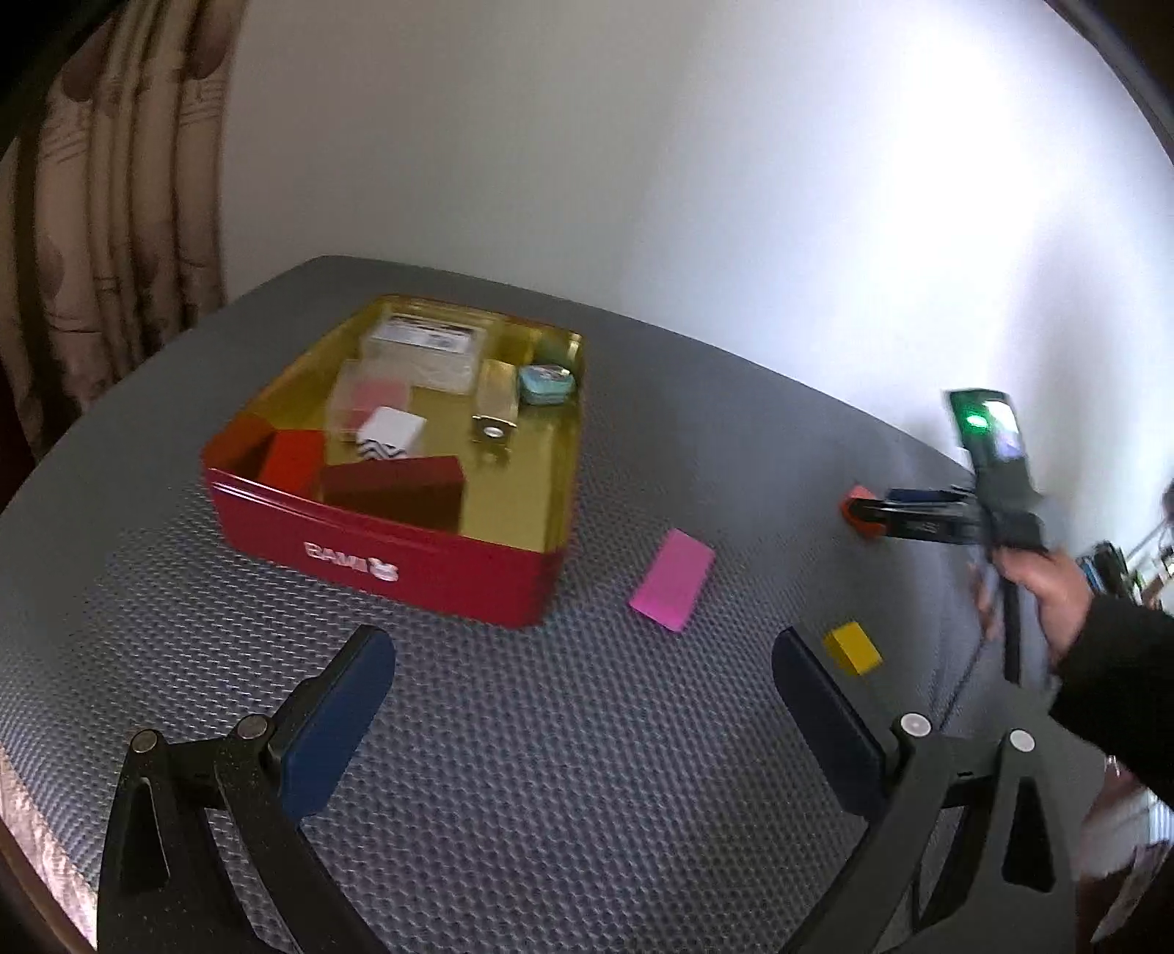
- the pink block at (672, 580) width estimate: 31 mm
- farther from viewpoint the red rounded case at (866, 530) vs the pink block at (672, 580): the red rounded case
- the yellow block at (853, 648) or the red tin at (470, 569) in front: the red tin
